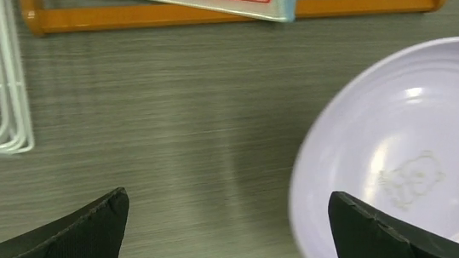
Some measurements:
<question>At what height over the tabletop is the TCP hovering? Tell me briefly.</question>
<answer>The drop is 201 mm.</answer>
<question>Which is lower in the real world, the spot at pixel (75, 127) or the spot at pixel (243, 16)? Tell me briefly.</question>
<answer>It's the spot at pixel (75, 127).</answer>
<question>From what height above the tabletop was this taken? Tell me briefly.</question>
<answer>The camera is at 349 mm.</answer>
